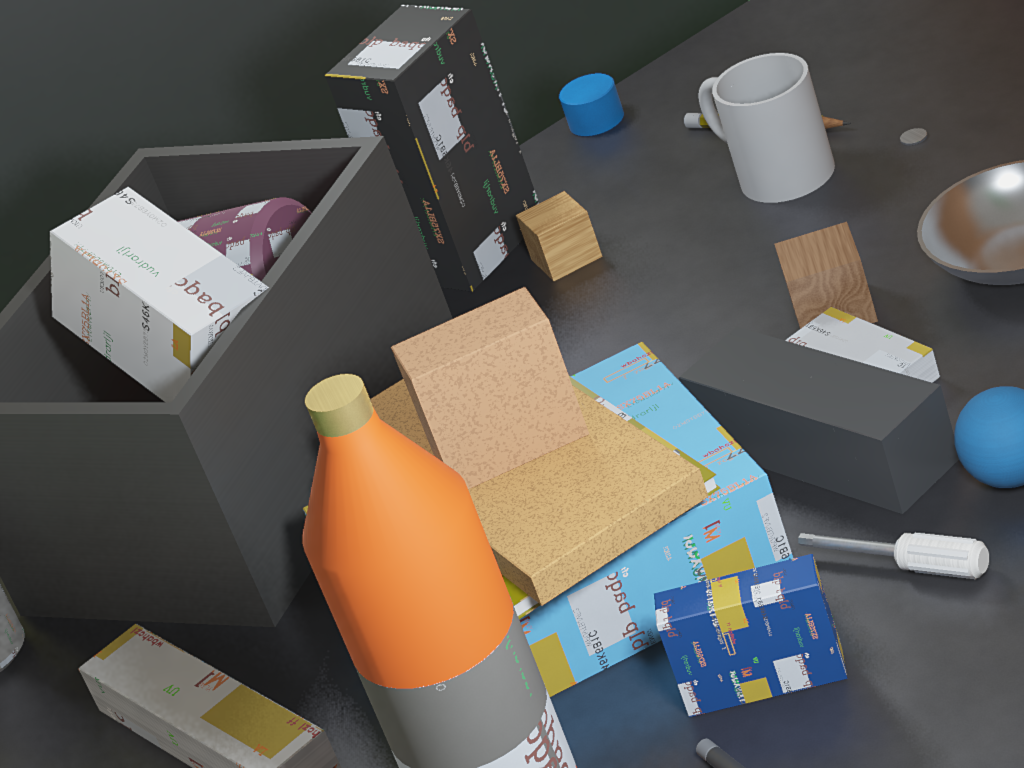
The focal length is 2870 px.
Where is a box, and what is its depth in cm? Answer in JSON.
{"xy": [750, 635], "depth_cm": 157.8}
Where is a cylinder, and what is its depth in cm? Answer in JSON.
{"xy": [591, 104], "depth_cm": 217.0}
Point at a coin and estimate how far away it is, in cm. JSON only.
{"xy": [913, 136], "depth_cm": 204.1}
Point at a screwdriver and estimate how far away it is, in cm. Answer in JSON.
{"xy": [917, 552], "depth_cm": 163.8}
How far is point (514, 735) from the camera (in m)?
1.48
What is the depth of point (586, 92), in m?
2.18
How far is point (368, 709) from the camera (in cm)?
170.3
